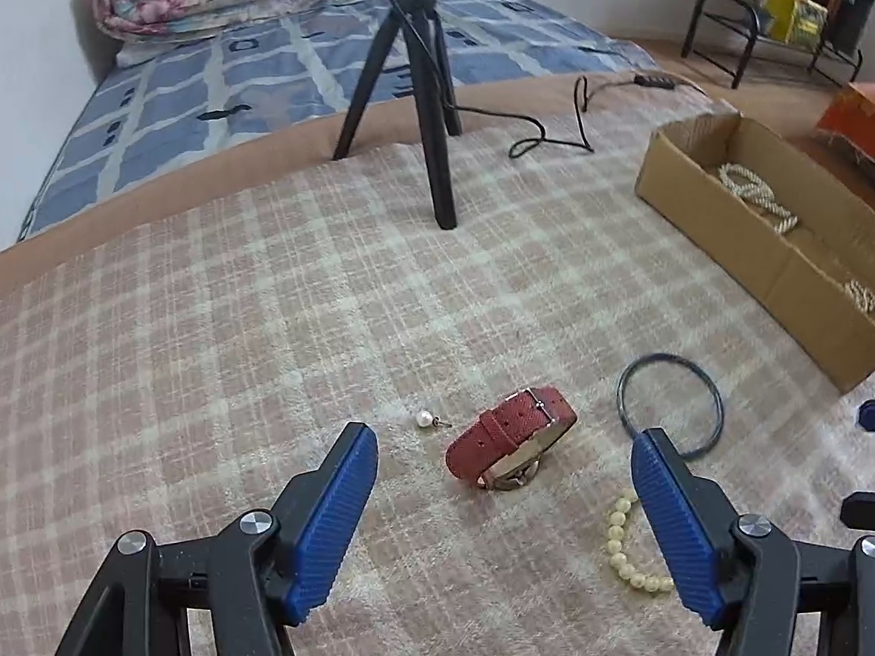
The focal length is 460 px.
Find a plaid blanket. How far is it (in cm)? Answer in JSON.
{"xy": [155, 384], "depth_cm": 22.0}
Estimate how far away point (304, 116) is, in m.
0.45
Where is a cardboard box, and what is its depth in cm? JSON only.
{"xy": [795, 274], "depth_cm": 26.9}
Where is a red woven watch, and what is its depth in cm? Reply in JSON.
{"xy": [496, 454], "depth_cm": 18.3}
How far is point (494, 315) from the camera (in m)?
0.28
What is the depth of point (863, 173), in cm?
129.6
